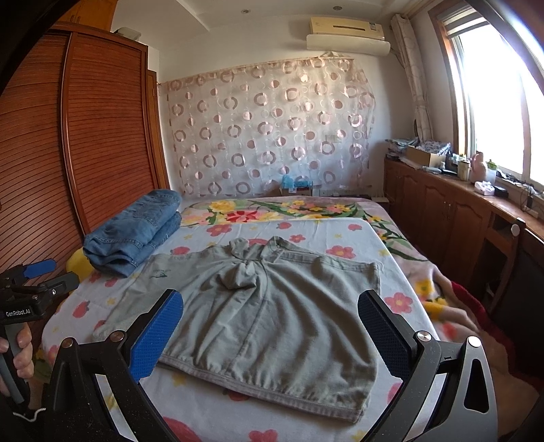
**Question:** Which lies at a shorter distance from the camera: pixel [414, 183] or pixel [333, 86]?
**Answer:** pixel [414, 183]

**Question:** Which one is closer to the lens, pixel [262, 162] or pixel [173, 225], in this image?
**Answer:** pixel [173, 225]

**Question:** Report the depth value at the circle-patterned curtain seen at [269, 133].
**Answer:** 2.00 m

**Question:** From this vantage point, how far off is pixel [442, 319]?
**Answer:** 0.35 m

